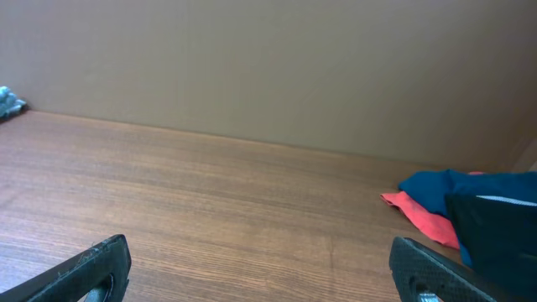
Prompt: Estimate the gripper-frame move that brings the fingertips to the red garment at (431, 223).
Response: right: 24.9 centimetres; down: 19.9 centimetres; forward: 25.6 centimetres

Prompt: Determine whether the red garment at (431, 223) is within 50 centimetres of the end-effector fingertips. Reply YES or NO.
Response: YES

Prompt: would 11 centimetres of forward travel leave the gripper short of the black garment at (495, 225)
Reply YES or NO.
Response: YES

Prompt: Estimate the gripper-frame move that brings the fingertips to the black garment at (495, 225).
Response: right: 29.8 centimetres; down: 16.3 centimetres; forward: 21.0 centimetres

